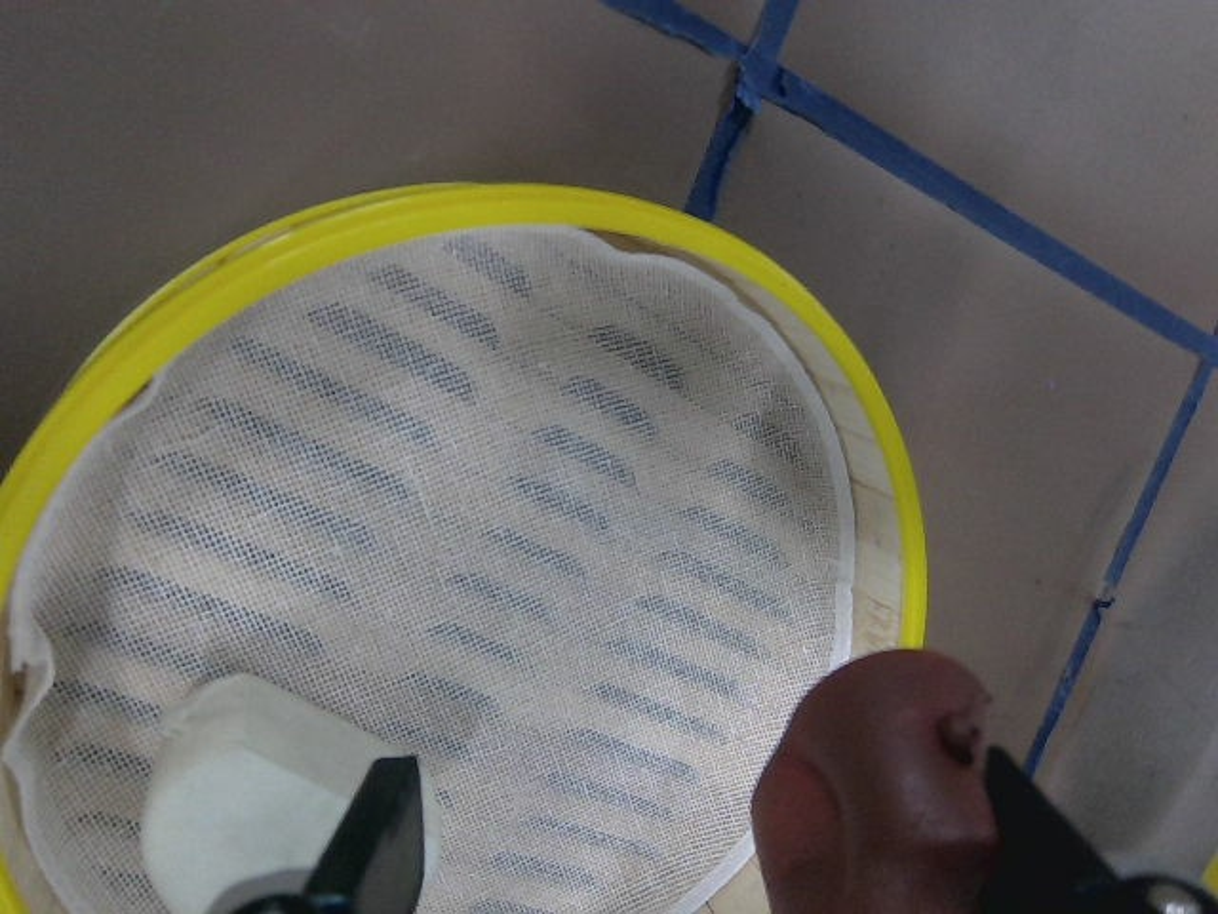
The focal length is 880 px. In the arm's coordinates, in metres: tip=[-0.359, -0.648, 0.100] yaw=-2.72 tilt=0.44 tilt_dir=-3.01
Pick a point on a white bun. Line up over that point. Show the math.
White bun: pixel (250, 800)
Where the gripper would land: (537, 615)
Offset right in the image ≈ -0.074 m
Offset up in the image ≈ -0.030 m
Image right, in the arm's axes = (cos(yaw), sin(yaw)) = (cos(-2.72), sin(-2.72)) = (-0.912, -0.409)
Image up, in the arm's axes = (-sin(yaw), cos(yaw)) = (0.409, -0.912)
Move = offset right · image right + offset up · image up = -0.074 · (-0.912, -0.409) + (-0.030) · (0.409, -0.912) = (0.055, 0.058) m
Target = tip + move = (-0.359, -0.648) + (0.055, 0.058) = (-0.304, -0.590) m
Length of the move = √(0.055² + 0.058²) = 0.080 m
Lined up before moving (within 0.02 m)? 0.080 ≥ 0.02, so no
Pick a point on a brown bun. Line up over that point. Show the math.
Brown bun: pixel (876, 781)
Where the gripper would land: (537, 615)
Offset right in the image ≈ 0.021 m
Offset up in the image ≈ 0.009 m (measured in the arm's xy plane; from this camera angle, the point appears below the landing spot)
Image right, in the arm's axes = (cos(yaw), sin(yaw)) = (cos(-2.72), sin(-2.72)) = (-0.912, -0.409)
Image up, in the arm's axes = (-sin(yaw), cos(yaw)) = (0.409, -0.912)
Move = offset right · image right + offset up · image up = 0.021 · (-0.912, -0.409) + 0.009 · (0.409, -0.912) = (-0.015, -0.017) m
Target = tip + move = (-0.359, -0.648) + (-0.015, -0.017) = (-0.374, -0.665) m
Length of the move = √((-0.015)² + (-0.017)²) = 0.023 m
Lined up before moving (within 0.02 m)? 0.023 ≥ 0.02, so no
